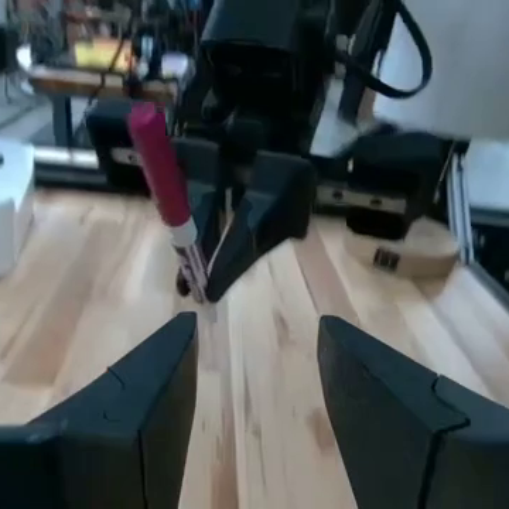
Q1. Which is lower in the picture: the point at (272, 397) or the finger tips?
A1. the point at (272, 397)

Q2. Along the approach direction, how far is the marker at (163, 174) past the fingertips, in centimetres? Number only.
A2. 5.6

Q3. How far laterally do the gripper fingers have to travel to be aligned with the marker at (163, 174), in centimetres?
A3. 3.1 left

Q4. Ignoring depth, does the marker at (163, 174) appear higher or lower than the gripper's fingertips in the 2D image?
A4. higher

